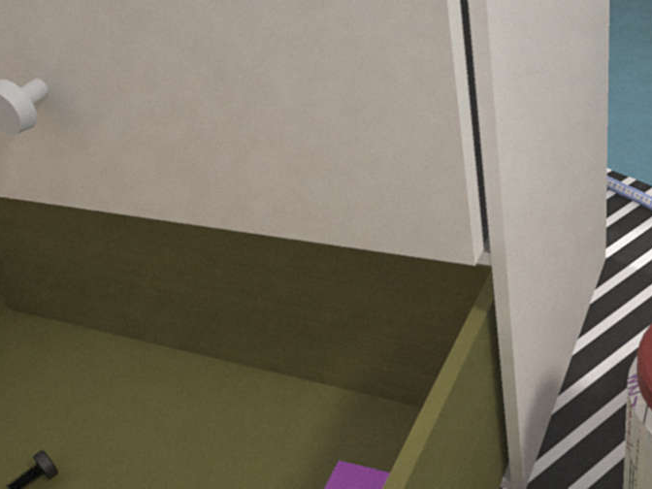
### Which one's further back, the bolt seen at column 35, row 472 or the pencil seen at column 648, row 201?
the pencil

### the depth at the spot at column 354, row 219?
369 mm

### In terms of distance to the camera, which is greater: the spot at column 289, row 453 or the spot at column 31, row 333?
the spot at column 31, row 333

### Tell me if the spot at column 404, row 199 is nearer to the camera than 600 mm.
yes

